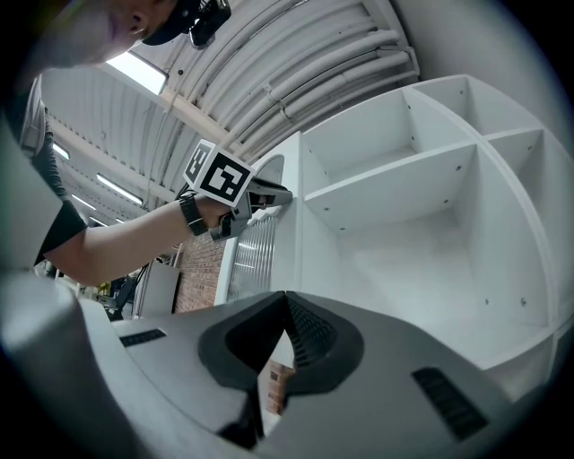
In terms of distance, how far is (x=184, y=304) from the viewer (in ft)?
4.431

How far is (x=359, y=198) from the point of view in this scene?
0.280 metres

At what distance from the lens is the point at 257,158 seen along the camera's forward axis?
4.032 ft

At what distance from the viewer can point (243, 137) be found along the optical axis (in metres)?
1.169

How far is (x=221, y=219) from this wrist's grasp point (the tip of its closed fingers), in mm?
173

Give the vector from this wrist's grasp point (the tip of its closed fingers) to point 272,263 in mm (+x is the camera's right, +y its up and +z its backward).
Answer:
(-25, -25, -172)

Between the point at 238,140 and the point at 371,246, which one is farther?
the point at 238,140

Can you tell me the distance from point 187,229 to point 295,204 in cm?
21.2

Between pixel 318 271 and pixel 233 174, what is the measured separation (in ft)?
0.806

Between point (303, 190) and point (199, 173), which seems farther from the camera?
point (303, 190)

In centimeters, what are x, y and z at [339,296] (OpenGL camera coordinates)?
(14.9, -20.1, -35.0)

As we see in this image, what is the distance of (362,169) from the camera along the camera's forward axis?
496 mm

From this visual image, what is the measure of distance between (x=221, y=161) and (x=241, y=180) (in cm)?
3.8

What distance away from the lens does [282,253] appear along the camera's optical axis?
10.16 inches

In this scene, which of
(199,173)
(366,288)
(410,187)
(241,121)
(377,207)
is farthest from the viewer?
(241,121)

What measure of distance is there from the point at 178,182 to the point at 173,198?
52.5 cm

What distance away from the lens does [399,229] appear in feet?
1.112

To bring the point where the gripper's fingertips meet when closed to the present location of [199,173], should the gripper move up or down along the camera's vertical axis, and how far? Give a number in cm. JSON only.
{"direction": "up", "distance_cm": 11.9}

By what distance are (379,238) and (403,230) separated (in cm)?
7.5

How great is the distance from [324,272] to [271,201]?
200mm

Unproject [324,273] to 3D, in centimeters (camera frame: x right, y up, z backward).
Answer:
(8.5, -11.1, -29.9)

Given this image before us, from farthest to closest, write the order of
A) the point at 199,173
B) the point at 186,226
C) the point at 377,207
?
the point at 377,207
the point at 186,226
the point at 199,173

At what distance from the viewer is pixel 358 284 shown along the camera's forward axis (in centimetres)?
35.8

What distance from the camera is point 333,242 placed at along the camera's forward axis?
401 millimetres

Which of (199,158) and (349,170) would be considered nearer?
(199,158)

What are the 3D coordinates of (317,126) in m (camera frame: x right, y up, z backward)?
(0.105, 0.355, -0.414)

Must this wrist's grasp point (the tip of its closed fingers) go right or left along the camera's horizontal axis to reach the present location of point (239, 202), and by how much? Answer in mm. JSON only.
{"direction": "left", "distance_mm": 65}
